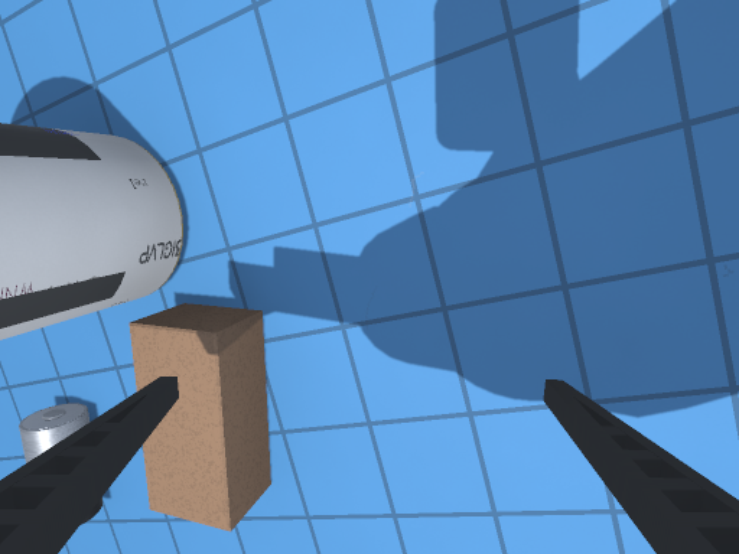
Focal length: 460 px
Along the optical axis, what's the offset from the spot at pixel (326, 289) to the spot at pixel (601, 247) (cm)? Roughly -3.1 cm
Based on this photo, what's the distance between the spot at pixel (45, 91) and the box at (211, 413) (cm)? Roughly 15.1 cm
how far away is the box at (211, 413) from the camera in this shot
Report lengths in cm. Roughly 15.8 cm
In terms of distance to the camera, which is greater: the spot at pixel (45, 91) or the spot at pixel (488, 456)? The spot at pixel (45, 91)
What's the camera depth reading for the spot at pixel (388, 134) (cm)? Roughly 15.1 cm
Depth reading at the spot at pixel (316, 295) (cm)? Roughly 17.1 cm
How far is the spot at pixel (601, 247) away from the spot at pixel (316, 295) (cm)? Roughly 9.5 cm
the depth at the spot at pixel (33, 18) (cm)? Roughly 18.7 cm
